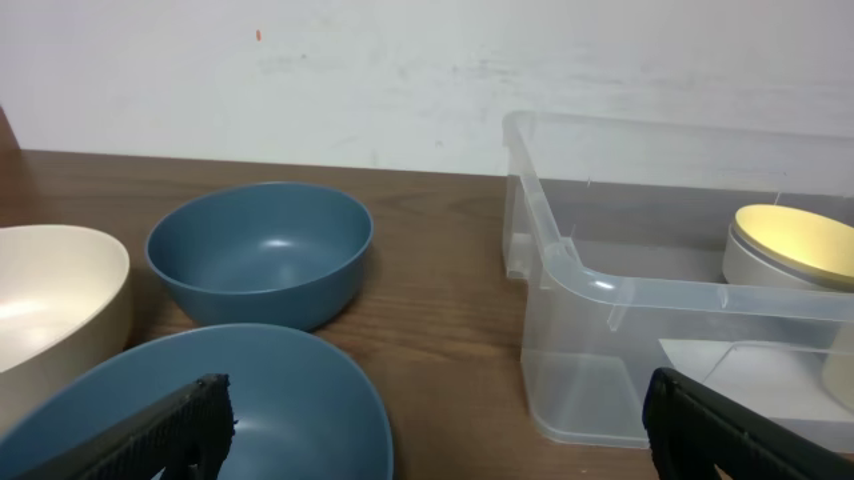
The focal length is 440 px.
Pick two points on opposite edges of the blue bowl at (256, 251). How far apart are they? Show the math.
Physical size ≈ 15.3 cm
Edges: (146, 248), (361, 259)
Apparent size = √((361 − 146)² + (259 − 248)²) = 215 px
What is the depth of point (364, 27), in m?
0.52
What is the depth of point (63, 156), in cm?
58.9
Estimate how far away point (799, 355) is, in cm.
21.1
